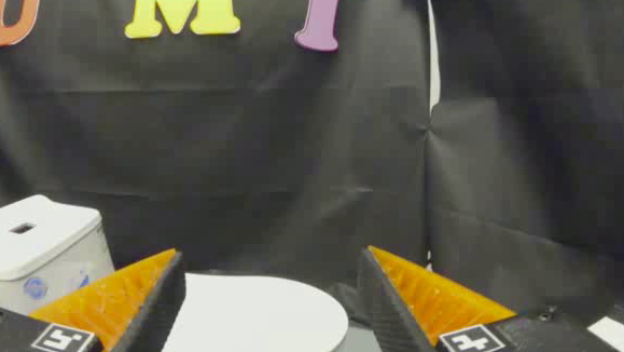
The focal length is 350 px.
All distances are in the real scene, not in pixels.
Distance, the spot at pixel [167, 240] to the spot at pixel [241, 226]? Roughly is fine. 25 cm
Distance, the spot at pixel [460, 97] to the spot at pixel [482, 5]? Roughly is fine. 32 cm
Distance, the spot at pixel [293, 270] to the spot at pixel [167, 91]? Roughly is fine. 79 cm
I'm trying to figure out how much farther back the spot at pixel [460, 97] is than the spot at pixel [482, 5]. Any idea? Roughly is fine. 21 cm
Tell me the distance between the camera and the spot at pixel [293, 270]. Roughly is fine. 119 cm
